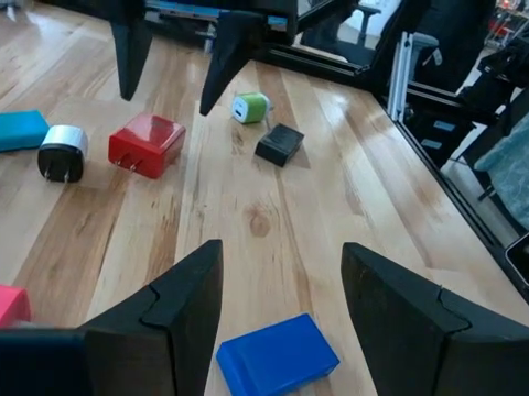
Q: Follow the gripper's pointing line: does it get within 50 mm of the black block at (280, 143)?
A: yes
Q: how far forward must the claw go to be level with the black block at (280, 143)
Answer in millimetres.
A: 284 mm
